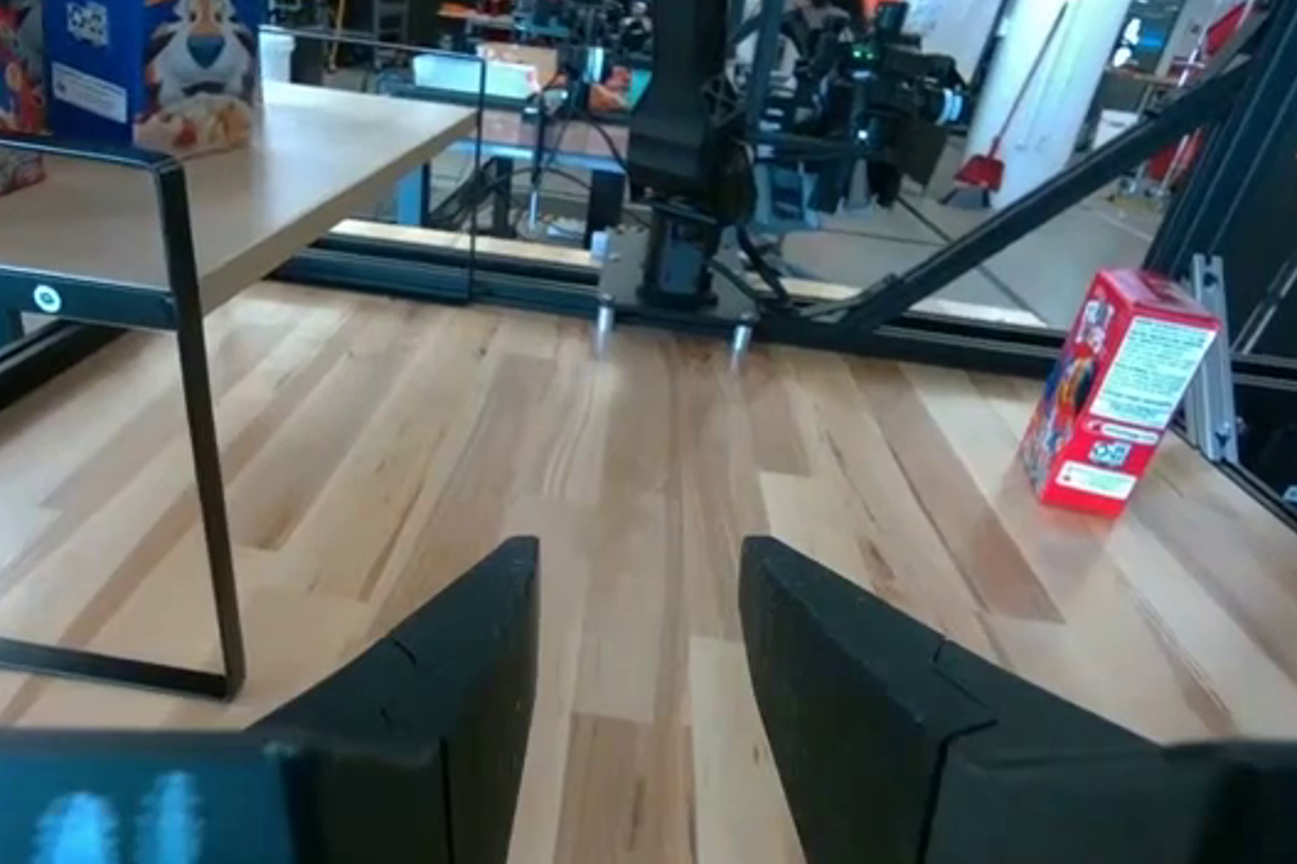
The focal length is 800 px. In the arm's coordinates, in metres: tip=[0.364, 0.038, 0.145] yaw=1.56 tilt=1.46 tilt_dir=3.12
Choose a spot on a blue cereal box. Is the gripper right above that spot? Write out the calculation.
Blue cereal box: at (148, 48)
Spot straight below the gripper: below the image
Gap right in the image: about -0.185 m
Gap up in the image: about 0.251 m
Image right, in the arm's axes = (cos(yaw), sin(yaw)) = (cos(1.56), sin(1.56)) = (0.011, 1.000)
Image up, in the arm's axes = (-sin(yaw), cos(yaw)) = (-1.000, 0.011)
Move = gap right * image right + gap up * image up = -0.185 * (0.011, 1.000) + 0.251 * (-1.000, 0.011) = (-0.253, -0.182) m
Goal = tip + move = (0.364, 0.038) + (-0.253, -0.182) = (0.111, -0.144) m
Length of the move = sqrt((-0.253)^2 + (-0.182)^2) = 0.312 m
Lined up (within 0.02 m)? 0.312 >= 0.02, so no
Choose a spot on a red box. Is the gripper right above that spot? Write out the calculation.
Red box: at (1145, 331)
Spot straight below the gripper: below the image
Gap right in the image: about 0.281 m
Gap up in the image: about 0.296 m
Image right, in the arm's axes = (cos(yaw), sin(yaw)) = (cos(1.56), sin(1.56)) = (0.011, 1.000)
Image up, in the arm's axes = (-sin(yaw), cos(yaw)) = (-1.000, 0.011)
Move = gap right * image right + gap up * image up = 0.281 * (0.011, 1.000) + 0.296 * (-1.000, 0.011) = (-0.293, 0.284) m
Goal = tip + move = (0.364, 0.038) + (-0.293, 0.284) = (0.071, 0.322) m
Length of the move = sqrt((-0.293)^2 + 0.284^2) = 0.408 m
Lined up (within 0.02 m)? 0.408 >= 0.02, so no
